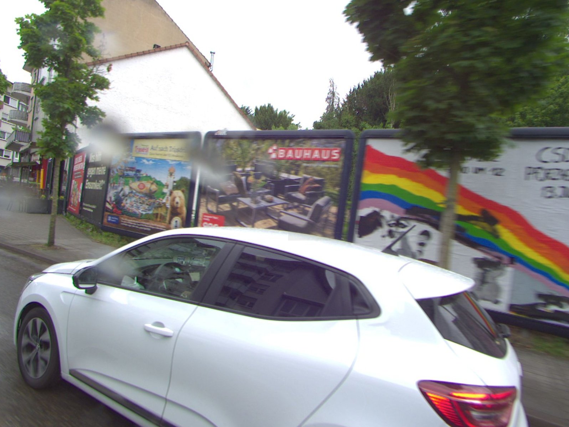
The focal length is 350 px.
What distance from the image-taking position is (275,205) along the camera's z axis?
7433mm

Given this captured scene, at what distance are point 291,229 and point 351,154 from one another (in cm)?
185

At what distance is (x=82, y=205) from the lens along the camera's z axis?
13.8 m

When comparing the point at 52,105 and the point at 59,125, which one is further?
the point at 59,125

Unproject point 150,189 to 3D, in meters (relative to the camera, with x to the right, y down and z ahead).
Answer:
(-3.63, -0.62, 9.55)

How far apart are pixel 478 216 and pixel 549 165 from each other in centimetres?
115

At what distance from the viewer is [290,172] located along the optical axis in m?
7.27

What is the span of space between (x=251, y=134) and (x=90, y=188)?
8215mm

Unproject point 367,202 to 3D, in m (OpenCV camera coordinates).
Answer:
(1.53, -0.19, 6.45)

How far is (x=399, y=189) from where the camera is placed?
614cm

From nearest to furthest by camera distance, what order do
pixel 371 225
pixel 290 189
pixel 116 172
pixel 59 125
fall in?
pixel 371 225, pixel 290 189, pixel 59 125, pixel 116 172

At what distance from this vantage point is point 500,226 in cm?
537

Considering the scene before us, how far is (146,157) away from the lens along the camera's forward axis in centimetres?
980

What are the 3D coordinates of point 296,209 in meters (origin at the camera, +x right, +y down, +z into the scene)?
(0.24, -0.07, 7.13)

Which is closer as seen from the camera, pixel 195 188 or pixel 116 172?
pixel 195 188

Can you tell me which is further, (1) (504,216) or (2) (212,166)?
(2) (212,166)

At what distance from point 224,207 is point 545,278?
6.10 m

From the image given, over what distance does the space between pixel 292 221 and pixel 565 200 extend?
444 centimetres

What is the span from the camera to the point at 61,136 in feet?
27.7

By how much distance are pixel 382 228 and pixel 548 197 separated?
2.43 m

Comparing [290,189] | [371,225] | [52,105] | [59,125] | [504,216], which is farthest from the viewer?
[59,125]

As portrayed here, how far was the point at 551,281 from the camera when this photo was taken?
196 inches

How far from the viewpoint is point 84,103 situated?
344 inches
